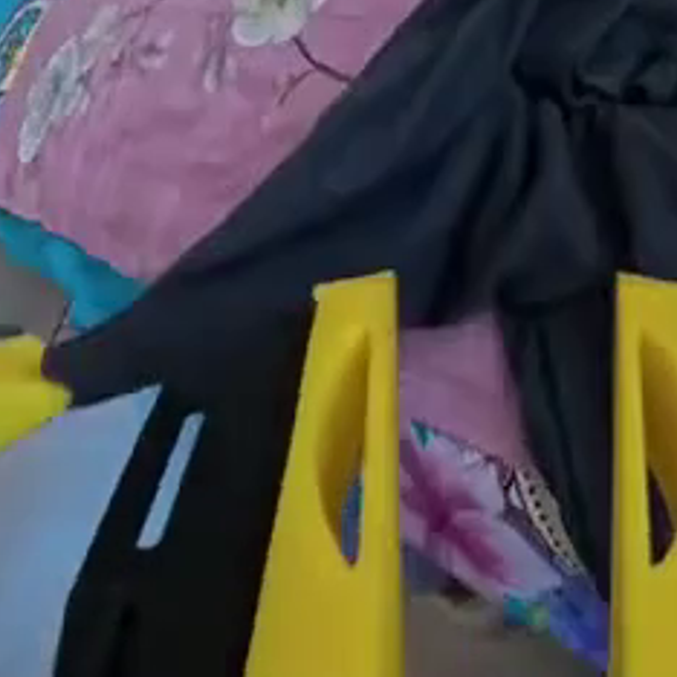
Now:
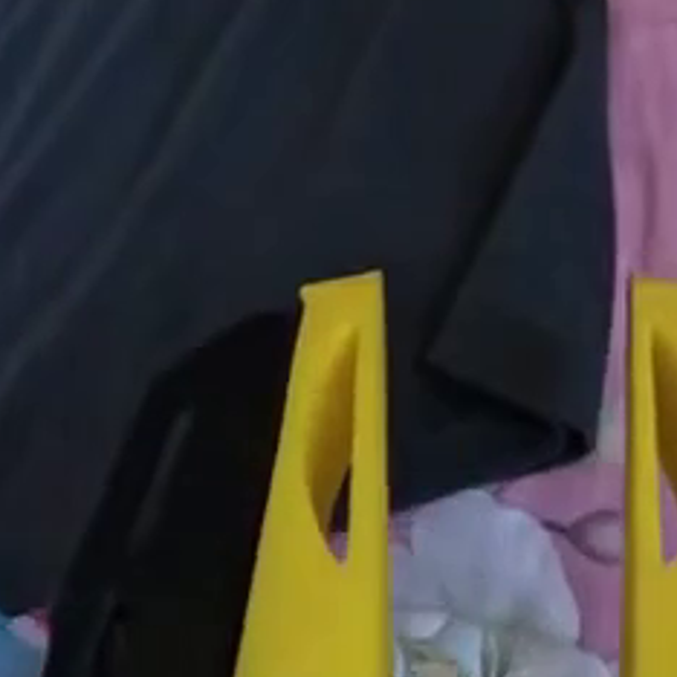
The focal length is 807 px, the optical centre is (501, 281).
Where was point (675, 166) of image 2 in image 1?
out of view
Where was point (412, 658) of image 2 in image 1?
out of view
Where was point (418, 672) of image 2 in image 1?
out of view
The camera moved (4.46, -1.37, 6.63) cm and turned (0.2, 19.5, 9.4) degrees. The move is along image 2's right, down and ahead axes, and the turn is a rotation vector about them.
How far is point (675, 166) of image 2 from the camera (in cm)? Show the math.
In image 1: out of view, so can't triangulate
Estimated depth ≈ 23.2 cm
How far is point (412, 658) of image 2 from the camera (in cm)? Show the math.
In image 1: out of view, so can't triangulate
Estimated depth ≈ 22.9 cm
